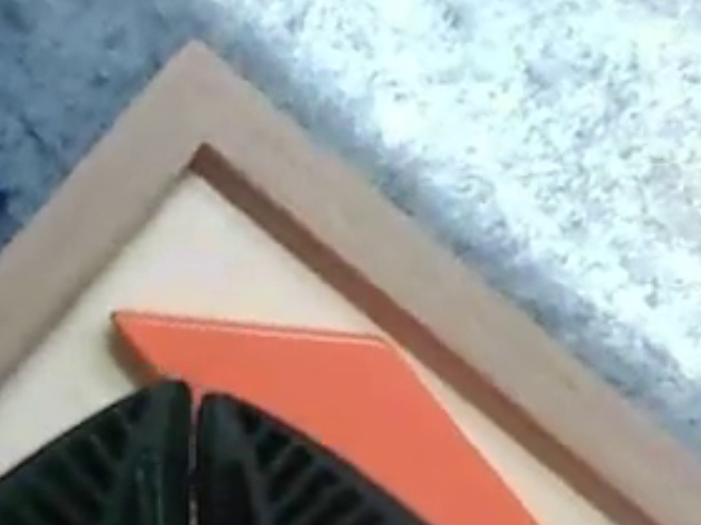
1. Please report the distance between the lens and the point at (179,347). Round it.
14 cm.
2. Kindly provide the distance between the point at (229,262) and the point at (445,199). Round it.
3 cm.
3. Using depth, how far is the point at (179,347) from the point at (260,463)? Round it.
3 cm.
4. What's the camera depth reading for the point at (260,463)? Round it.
11 cm.
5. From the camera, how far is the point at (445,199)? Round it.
15 cm.
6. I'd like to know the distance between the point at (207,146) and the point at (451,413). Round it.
5 cm.
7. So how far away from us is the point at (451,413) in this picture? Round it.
15 cm.
